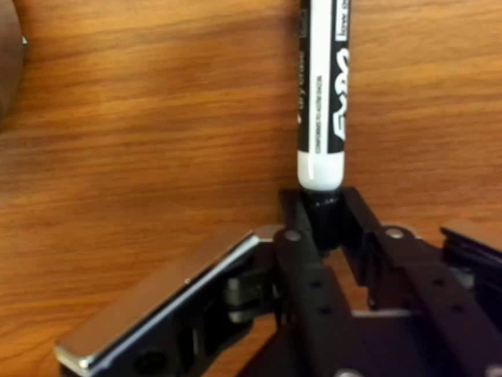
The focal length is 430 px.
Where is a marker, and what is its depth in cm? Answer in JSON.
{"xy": [322, 75], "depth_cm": 14.8}
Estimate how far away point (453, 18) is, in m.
0.16
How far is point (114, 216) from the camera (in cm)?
18.9
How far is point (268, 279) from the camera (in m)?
0.12
